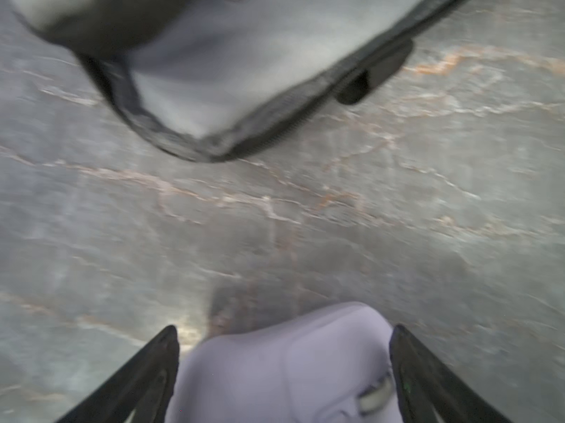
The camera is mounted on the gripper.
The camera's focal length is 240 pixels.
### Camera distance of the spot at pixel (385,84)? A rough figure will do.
Approximately 146 mm

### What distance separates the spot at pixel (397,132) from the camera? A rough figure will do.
Approximately 141 mm

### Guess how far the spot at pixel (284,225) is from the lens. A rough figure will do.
Approximately 128 mm

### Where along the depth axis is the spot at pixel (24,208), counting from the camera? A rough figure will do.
Approximately 124 mm

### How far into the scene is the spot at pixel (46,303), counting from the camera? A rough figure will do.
Approximately 117 mm

